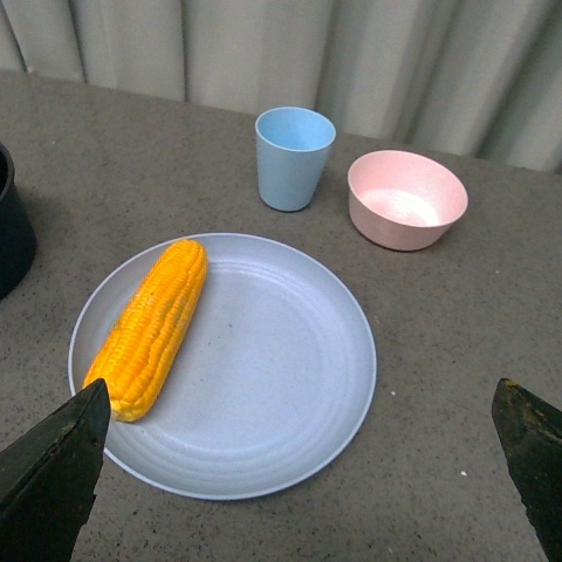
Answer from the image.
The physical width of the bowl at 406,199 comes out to 117 millimetres.
